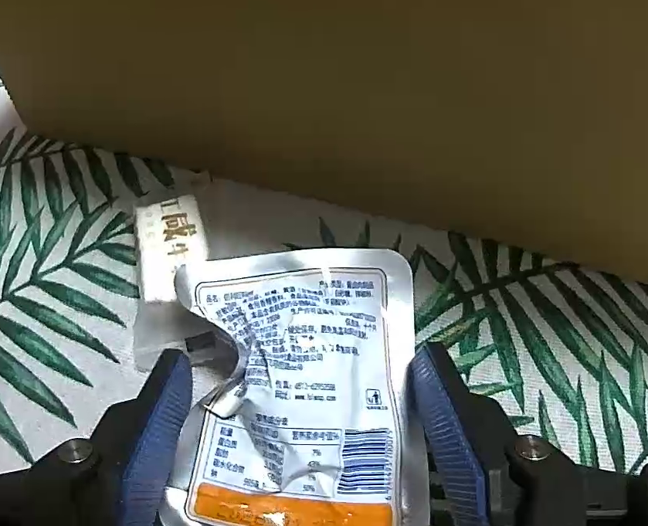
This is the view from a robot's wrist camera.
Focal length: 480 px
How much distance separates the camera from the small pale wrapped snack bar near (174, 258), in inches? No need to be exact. 5 in
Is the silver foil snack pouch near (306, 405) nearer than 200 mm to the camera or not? Yes
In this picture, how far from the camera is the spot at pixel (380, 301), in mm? 126 mm
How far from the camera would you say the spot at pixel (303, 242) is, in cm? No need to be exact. 15 cm
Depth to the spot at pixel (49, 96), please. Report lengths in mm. 159 mm
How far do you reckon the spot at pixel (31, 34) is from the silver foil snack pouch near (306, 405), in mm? 152 mm
